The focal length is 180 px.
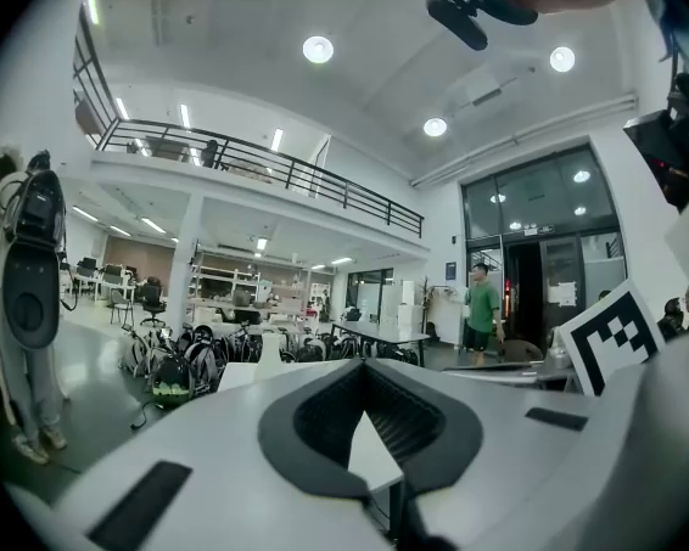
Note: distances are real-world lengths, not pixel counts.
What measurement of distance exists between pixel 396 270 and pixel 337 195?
10.115ft

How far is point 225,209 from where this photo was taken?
3.042 m

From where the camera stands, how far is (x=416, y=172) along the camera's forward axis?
4.935 metres

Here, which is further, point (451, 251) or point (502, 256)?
point (451, 251)

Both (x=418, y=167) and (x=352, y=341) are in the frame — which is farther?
(x=418, y=167)

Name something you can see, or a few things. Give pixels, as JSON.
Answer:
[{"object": "green shirt", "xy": [481, 313]}]

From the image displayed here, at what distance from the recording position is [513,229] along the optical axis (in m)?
3.149

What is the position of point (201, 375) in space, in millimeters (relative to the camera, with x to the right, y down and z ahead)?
(-1398, 965, 1436)

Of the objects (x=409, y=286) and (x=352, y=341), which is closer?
(x=352, y=341)

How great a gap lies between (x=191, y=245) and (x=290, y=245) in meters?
3.142

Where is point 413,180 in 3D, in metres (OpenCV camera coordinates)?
(2.083, -2.940, 5.013)

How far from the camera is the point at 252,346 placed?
203.6cm

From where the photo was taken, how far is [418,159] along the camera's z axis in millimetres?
4835

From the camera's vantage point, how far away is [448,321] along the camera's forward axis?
13.052 feet

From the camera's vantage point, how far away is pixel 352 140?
388.5 centimetres

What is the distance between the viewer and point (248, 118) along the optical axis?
3973 millimetres

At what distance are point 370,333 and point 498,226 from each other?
4.157 m

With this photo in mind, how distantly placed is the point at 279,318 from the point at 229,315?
1261mm
